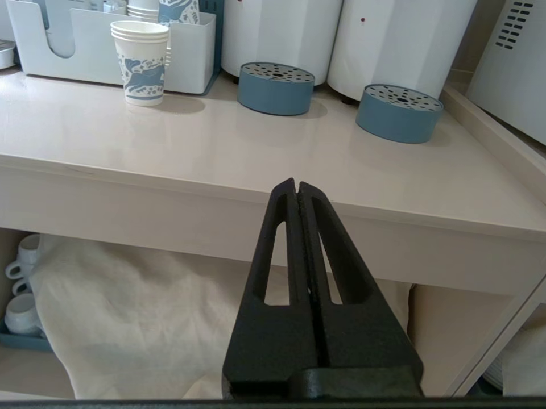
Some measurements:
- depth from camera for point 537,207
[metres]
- Roughly 0.428 m from the viewpoint.
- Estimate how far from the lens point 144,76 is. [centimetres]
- About 49.7 cm from the camera.
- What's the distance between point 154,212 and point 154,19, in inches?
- I'd say 12.6 in.
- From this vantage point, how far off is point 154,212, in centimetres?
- Roughly 40.1 cm.
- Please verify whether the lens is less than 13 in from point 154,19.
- No
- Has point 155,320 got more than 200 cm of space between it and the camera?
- No
